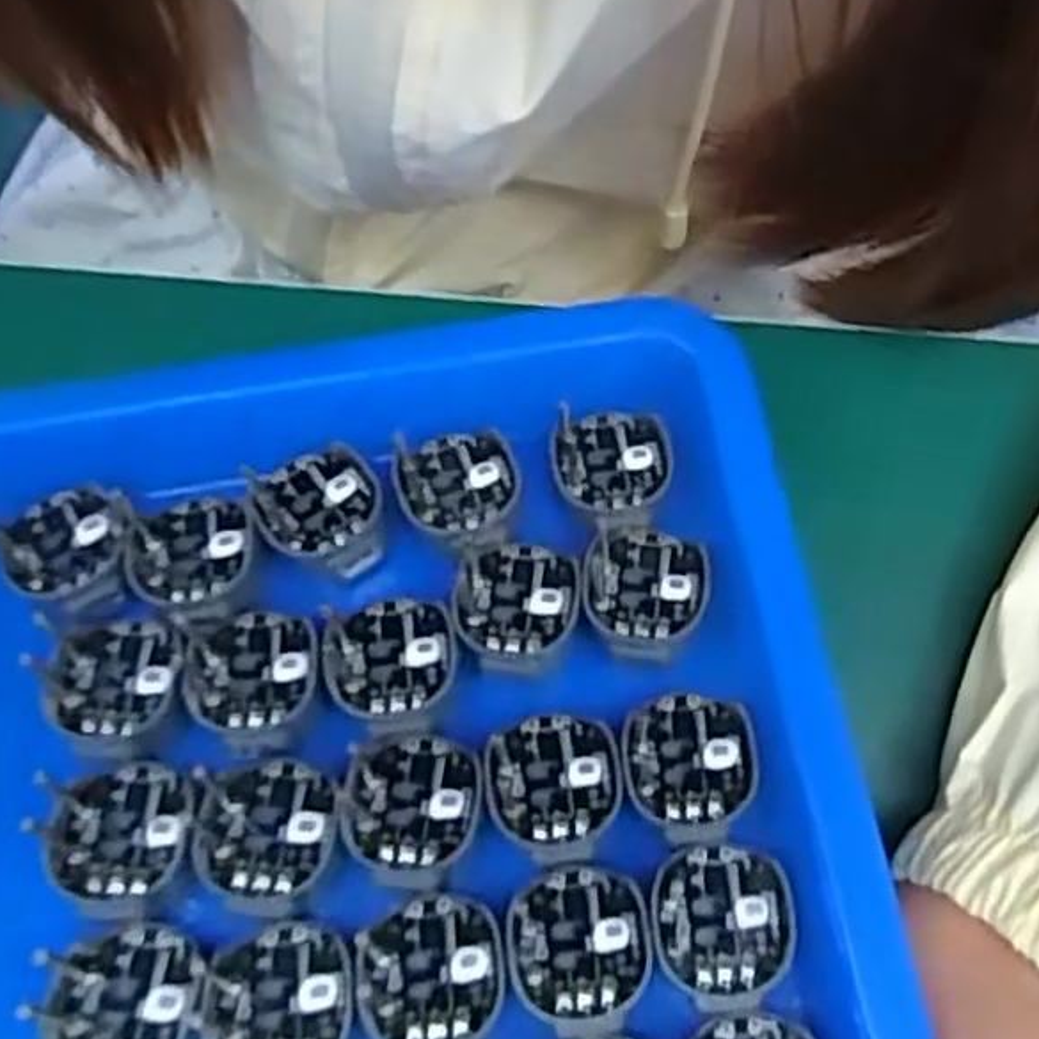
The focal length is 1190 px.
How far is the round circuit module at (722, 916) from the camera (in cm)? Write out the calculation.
Endpoints: (721, 844), (720, 1008)
Real size ≈ 3.0 cm
Size in the image = √((721 − 720)² + (1008 − 844)²) = 164 px
Depth = focal length × real size ÷ size in the image = 1190 × 3.0 ÷ 164 = 21.8 cm
